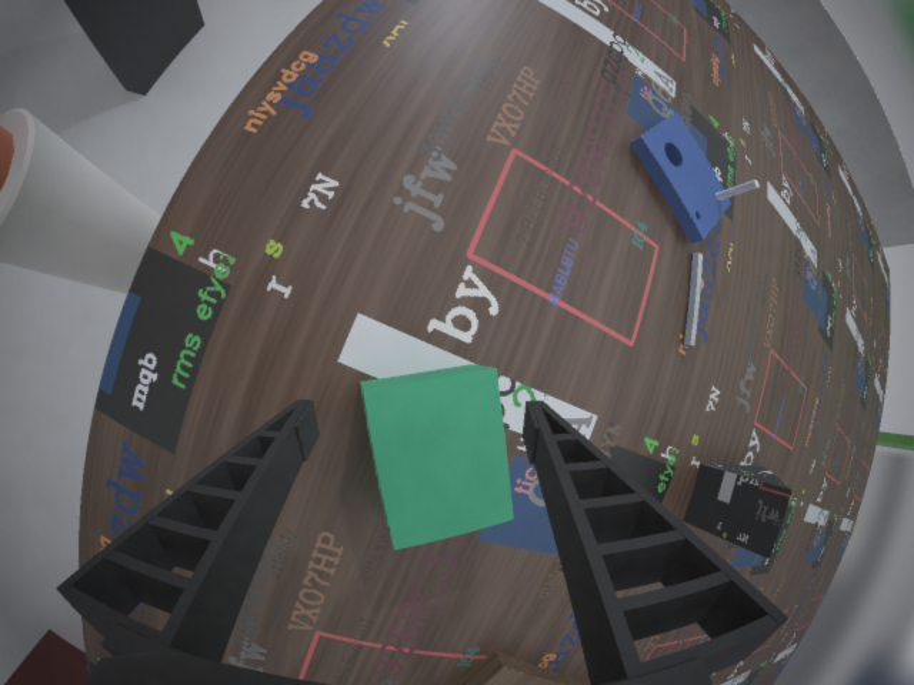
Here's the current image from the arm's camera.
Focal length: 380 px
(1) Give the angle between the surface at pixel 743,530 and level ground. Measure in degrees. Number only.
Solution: 90
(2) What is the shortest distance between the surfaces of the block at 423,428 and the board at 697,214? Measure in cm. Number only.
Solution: 17.6
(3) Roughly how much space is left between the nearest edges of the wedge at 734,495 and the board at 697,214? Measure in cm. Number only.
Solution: 15.7
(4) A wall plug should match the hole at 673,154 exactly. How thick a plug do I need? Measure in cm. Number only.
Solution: 1.9
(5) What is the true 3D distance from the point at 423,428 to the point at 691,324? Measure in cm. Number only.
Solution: 18.6
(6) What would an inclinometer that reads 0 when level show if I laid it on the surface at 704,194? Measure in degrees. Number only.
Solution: 0
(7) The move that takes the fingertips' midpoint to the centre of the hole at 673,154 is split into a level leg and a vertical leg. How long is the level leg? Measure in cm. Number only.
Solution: 23.5
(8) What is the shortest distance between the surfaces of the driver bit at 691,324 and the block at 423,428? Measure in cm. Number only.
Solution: 14.4
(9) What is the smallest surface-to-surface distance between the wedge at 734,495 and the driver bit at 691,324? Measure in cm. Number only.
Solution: 8.8
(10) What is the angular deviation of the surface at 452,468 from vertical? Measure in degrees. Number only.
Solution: 90
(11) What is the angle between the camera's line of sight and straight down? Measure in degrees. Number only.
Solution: 17
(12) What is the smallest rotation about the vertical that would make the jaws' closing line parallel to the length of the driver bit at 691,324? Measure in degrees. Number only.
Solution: 77
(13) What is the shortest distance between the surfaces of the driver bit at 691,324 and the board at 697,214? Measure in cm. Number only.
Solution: 0.8
